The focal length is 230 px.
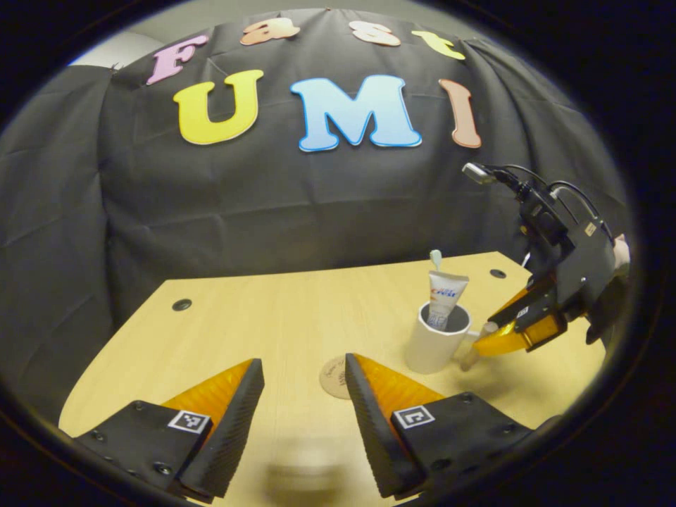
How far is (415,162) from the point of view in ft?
2.178

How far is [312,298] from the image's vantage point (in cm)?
49.9

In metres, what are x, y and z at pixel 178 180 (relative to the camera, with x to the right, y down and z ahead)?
(-0.525, -0.292, 0.584)

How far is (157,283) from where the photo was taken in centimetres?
70.8

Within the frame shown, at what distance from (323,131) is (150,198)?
2.184ft

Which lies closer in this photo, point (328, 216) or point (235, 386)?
point (235, 386)

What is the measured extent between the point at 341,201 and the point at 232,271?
466mm

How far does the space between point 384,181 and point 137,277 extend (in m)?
1.077

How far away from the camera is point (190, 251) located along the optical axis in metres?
0.682

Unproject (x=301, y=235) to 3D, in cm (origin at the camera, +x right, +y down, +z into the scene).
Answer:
(-11.8, -6.6, 71.5)

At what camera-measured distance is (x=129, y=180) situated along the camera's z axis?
1.758 ft

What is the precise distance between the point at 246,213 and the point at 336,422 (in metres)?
0.668

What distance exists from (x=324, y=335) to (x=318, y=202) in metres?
0.462

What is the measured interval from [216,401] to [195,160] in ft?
2.539

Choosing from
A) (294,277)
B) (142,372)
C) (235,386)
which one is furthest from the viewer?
(294,277)

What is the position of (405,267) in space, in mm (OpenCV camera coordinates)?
(198, 46, 638)

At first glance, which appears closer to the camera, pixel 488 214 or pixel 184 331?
pixel 184 331

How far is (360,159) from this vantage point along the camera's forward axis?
645 millimetres

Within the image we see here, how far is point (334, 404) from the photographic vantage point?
0.241m

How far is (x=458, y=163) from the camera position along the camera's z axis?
678mm

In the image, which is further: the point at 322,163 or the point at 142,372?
the point at 322,163

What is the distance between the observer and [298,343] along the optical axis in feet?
1.178

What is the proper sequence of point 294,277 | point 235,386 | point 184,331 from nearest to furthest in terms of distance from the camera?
point 235,386 → point 184,331 → point 294,277
